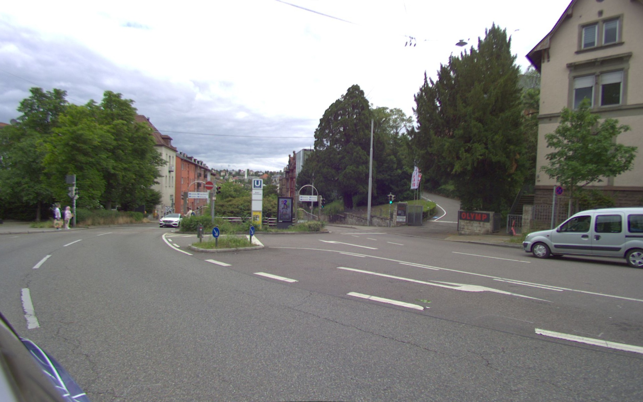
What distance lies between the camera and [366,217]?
148 ft

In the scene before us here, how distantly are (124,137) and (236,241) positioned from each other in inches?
1033

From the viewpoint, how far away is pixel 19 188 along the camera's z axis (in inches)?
1267

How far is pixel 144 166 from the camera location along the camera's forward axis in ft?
114

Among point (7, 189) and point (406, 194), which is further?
point (406, 194)

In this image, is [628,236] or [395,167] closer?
[628,236]

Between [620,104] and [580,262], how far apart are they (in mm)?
14287

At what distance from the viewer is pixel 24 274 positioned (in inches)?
304

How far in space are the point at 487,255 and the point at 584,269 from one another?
304 centimetres

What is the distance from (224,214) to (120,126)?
13.8 metres

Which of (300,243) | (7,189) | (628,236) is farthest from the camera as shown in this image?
(7,189)

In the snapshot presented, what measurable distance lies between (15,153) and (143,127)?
16.3 metres

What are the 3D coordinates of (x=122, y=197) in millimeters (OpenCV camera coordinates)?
(-22735, -293, 39124)

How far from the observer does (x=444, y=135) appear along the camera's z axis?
23.0 m

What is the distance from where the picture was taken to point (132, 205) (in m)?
40.8

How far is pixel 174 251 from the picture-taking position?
12.4 m

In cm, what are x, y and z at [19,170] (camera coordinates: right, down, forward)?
(-2892, -275, 3249)

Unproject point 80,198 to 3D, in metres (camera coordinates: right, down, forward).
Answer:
(-19.00, -0.10, 26.90)

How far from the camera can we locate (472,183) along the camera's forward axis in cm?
2382

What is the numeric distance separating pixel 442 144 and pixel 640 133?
34.0 ft

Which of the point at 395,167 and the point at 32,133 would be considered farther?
the point at 395,167

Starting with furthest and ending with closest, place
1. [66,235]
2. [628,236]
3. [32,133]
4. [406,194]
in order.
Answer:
1. [406,194]
2. [32,133]
3. [66,235]
4. [628,236]

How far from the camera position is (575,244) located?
36.0ft
